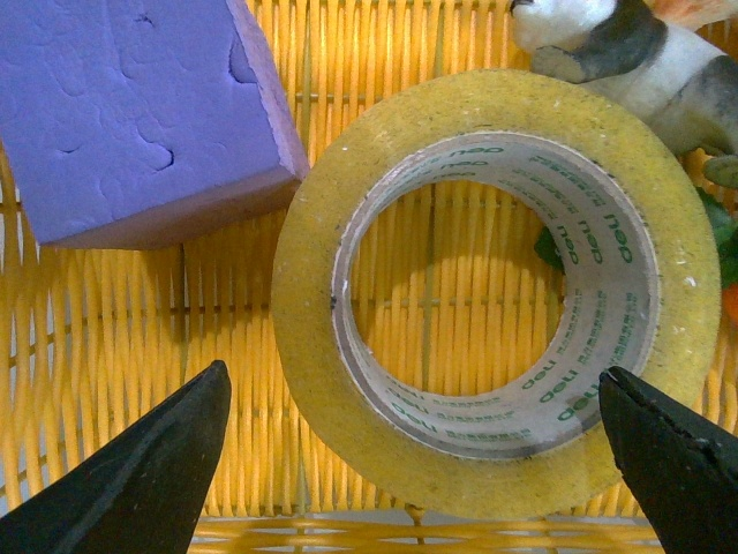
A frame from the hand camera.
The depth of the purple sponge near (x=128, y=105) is 9.8 cm.
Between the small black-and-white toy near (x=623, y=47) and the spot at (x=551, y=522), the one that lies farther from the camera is the spot at (x=551, y=522).
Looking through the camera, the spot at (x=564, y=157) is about 11.1 cm away.
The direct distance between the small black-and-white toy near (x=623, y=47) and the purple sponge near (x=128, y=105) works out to 12.8 cm.
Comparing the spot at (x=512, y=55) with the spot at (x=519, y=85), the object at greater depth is the spot at (x=512, y=55).
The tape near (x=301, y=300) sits 11.0 cm from the camera.
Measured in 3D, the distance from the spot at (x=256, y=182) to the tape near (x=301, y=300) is 2.9 cm.
